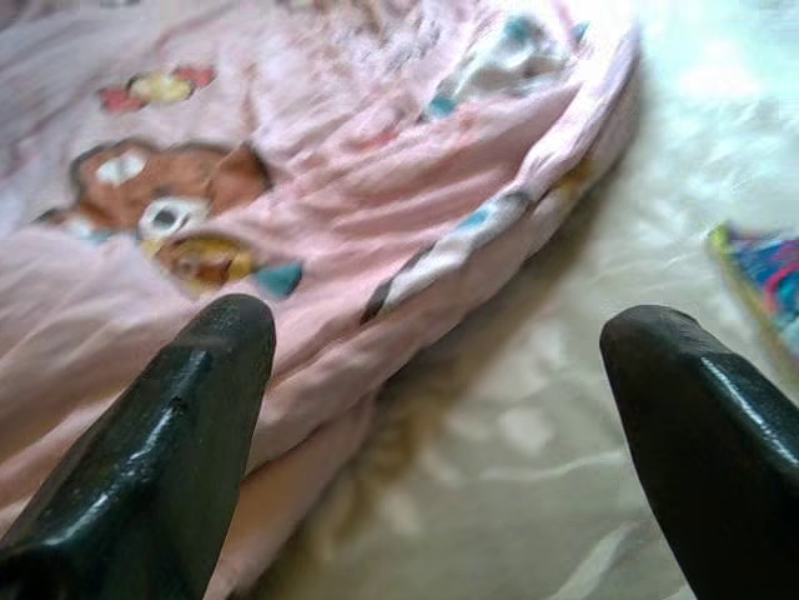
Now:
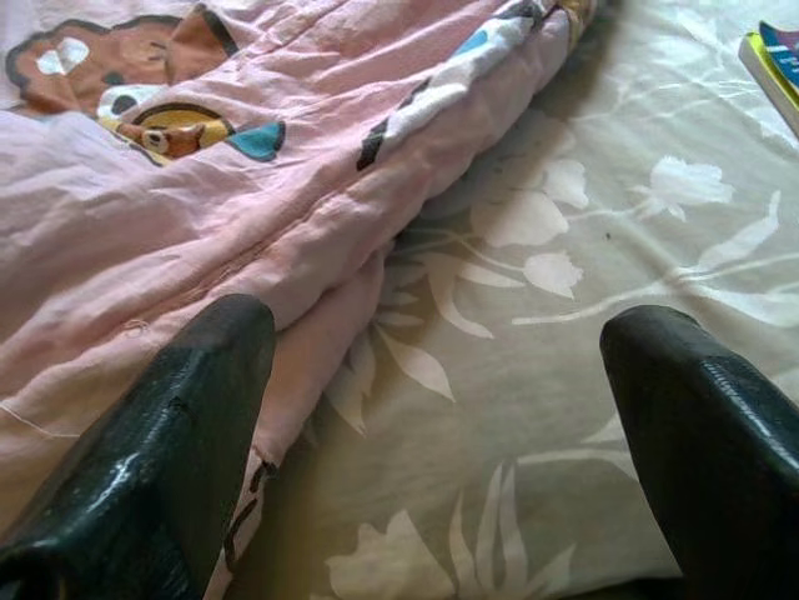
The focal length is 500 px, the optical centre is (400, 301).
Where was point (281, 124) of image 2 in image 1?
[298, 268]
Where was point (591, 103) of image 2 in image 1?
[574, 272]
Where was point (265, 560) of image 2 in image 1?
out of view
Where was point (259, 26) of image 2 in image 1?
[294, 167]
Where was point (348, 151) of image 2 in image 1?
[355, 304]
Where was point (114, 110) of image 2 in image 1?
[155, 222]
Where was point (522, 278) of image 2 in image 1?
[496, 432]
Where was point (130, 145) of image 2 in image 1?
[164, 274]
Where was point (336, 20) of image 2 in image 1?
[359, 178]
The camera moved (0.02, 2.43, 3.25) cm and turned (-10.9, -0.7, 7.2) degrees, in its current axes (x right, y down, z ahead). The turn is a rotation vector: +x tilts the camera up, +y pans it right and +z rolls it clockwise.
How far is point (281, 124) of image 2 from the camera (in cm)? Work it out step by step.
In image 1: (298, 268)
Lens distortion: small
With the camera's turn undone = (298, 268) rotated by (10.9, 0.7, -7.2) degrees = (292, 184)
Shift in y = 184 - 124 = 60 px
Pixels from centre = 184 - 301 = -117 px
Depth = (focal length × move down - pixels from centre × move ahead) / shift = (500 × 2.43 - (-117) × 3.25) / 60 = (1215 - (-380.25)) / 60 = 1595.25 / 60 = 26.6 cm
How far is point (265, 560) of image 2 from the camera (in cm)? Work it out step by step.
In image 1: out of view, so can't triangulate
Depth by eye ≈ 22.7 cm
